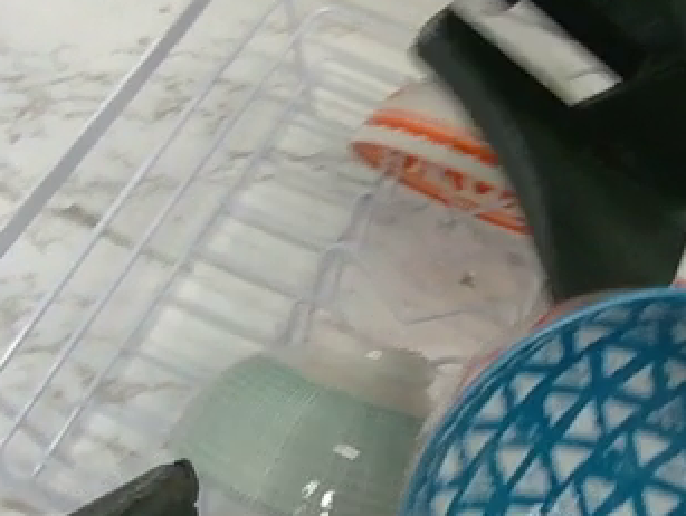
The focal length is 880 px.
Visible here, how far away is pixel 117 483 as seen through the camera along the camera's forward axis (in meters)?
0.391

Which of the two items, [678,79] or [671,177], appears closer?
[678,79]

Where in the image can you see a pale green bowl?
[291, 459]

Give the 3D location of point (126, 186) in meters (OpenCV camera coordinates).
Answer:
(-0.110, -0.035, 0.479)

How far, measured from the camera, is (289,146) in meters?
0.493

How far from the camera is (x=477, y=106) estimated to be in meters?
0.245

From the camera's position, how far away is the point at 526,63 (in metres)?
0.246

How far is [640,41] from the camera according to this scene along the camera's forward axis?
21.7 cm

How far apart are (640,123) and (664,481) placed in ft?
0.337

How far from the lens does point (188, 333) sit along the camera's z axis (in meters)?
0.431

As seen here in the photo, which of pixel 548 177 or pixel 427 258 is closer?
pixel 548 177

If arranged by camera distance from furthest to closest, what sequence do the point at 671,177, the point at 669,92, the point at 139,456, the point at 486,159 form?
the point at 139,456 → the point at 486,159 → the point at 671,177 → the point at 669,92

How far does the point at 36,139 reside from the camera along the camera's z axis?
1.625 ft

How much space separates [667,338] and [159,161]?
1.132 feet

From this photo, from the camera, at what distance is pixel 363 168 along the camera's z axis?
0.484 meters

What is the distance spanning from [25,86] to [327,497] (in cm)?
34.3

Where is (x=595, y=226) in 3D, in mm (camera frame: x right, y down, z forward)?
(72, -9, 247)
